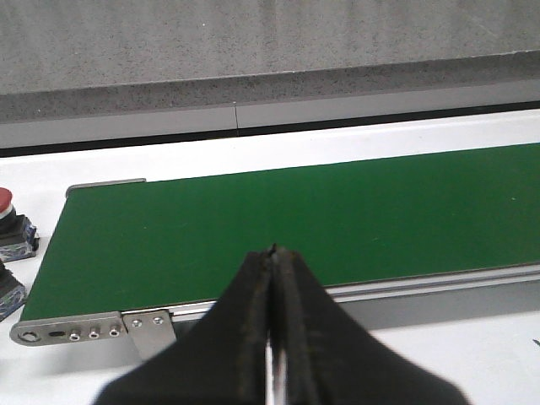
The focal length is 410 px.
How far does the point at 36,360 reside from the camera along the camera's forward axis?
13.89 inches

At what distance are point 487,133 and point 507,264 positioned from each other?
304mm

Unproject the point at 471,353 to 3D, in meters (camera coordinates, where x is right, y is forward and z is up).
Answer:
(0.165, 0.343, -0.140)

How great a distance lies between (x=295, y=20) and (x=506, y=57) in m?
0.31

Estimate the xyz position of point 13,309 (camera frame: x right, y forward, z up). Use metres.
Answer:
(-0.239, 0.389, -0.117)

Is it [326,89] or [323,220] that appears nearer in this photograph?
[323,220]

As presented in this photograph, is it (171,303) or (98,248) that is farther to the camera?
(98,248)

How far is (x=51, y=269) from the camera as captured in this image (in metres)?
0.34

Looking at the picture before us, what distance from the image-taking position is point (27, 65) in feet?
1.87

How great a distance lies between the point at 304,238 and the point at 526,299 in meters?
0.21

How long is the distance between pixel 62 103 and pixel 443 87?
507mm

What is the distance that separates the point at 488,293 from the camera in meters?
0.39

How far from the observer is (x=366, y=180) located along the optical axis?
408 millimetres

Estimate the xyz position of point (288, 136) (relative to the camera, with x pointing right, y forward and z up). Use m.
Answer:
(0.026, 0.591, 0.068)

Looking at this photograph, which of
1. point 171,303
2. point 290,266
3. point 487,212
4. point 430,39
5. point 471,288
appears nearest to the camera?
point 290,266

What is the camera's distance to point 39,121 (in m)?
0.55

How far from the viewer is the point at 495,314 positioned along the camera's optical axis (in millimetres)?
369

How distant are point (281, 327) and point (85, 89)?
0.51m

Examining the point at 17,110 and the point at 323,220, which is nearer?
the point at 323,220

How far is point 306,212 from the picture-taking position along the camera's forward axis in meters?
0.38

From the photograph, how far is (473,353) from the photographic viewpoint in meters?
0.34

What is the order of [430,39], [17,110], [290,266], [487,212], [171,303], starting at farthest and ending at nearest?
[430,39], [17,110], [487,212], [171,303], [290,266]

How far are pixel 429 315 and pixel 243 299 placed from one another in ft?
1.09
